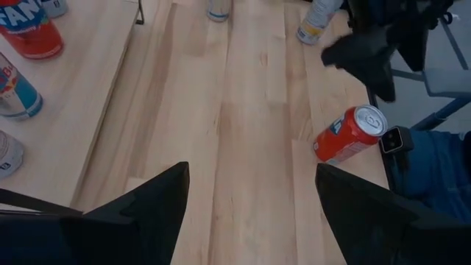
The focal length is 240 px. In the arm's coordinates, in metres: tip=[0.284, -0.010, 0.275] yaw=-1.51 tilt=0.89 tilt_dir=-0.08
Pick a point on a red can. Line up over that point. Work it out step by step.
Red can: pixel (28, 29)
Where the gripper would land: (211, 242)
Gap right in the picture ~ -0.276 m
Gap up in the picture ~ 0.249 m
Picture right, in the arm's axes = (cos(yaw), sin(yaw)) = (cos(-1.51), sin(-1.51)) = (0.061, -0.998)
Picture up, in the arm's axes = (-sin(yaw), cos(yaw)) = (0.998, 0.061)
Move = gap right * picture right + gap up * picture up = -0.276 * (0.061, -0.998) + 0.249 * (0.998, 0.061) = (0.232, 0.291) m
Target = tip + move = (0.284, -0.010) + (0.232, 0.291) = (0.516, 0.281) m
Distance to move = sqrt(0.232**2 + 0.291**2) = 0.372 m
Lined up already (within 0.02 m)? 0.372 >= 0.02, so no
